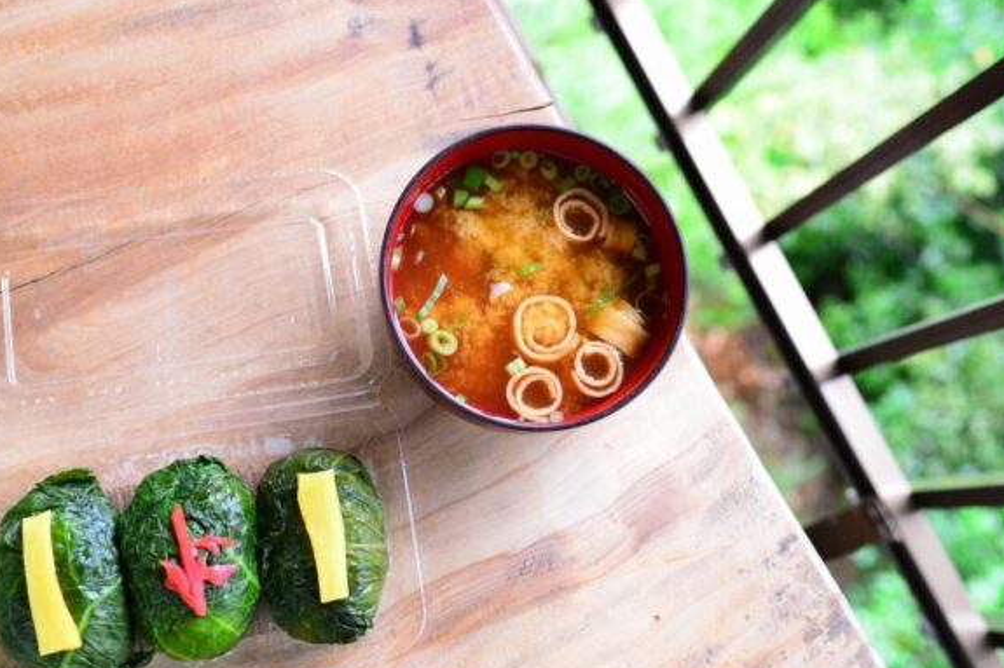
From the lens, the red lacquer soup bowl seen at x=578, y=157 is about 58.2 cm away.
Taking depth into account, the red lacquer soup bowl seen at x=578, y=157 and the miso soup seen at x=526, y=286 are 5.5 cm apart.
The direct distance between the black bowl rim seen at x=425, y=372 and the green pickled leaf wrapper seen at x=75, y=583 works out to 14.6 cm.
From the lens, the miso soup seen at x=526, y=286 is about 58.4 cm away.
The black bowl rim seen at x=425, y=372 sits 54.2 cm from the camera.
